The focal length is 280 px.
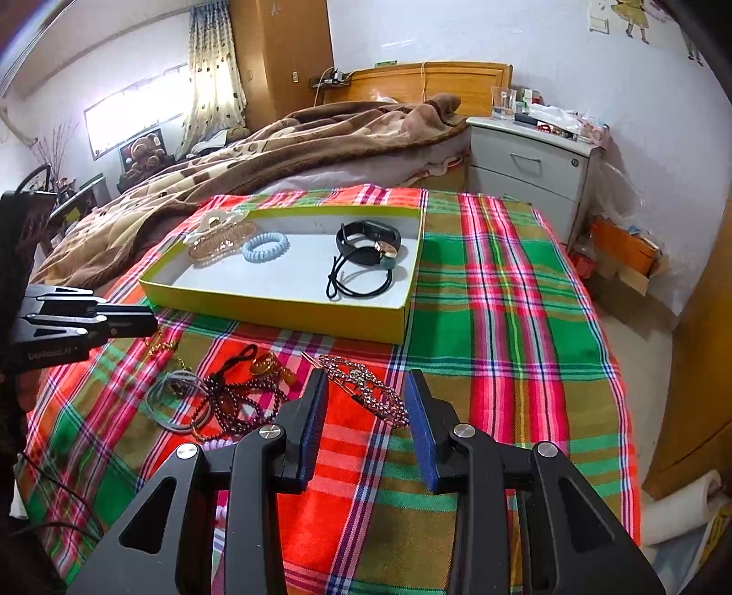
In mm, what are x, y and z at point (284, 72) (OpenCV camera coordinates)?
(-571, -1692, 1443)

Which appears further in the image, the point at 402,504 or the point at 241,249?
the point at 241,249

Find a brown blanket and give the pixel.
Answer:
[275,147]

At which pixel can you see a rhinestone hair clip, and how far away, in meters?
(366, 389), 0.124 meters

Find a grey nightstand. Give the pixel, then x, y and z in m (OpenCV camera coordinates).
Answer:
(526, 160), at (0.472, -0.425, 0.636)

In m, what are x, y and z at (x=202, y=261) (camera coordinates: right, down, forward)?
(-0.196, -0.055, 0.298)

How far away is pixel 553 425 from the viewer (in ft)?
0.42

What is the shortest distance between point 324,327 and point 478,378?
0.11 m

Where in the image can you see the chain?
[160, 346]

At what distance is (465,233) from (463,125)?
2.331 ft

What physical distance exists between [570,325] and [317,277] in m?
0.22

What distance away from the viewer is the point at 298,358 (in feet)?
0.61

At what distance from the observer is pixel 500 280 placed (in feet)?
0.73

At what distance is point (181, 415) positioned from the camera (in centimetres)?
15.6

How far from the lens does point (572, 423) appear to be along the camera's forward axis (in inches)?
4.98

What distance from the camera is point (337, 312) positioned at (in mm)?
178

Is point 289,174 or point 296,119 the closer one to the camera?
point 289,174

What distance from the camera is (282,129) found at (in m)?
1.19

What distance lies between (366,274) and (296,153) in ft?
1.81

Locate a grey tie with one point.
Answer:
(176, 398)

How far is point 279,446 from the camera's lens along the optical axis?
7.4cm

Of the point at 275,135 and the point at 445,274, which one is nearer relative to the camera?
the point at 445,274
